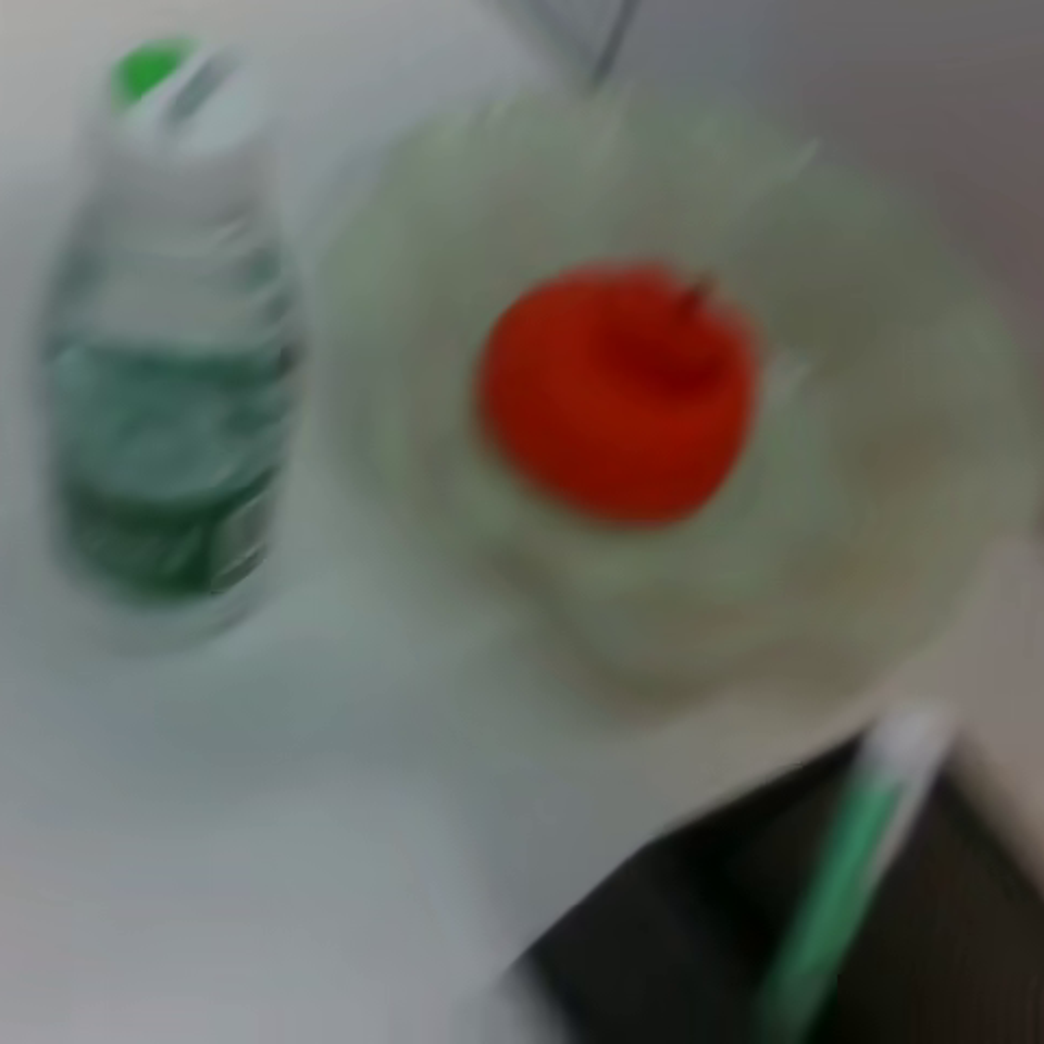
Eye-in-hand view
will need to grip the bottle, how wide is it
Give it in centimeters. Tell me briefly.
Roughly 5.4cm.

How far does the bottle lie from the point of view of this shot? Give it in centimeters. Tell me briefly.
Somewhere near 26.2cm.

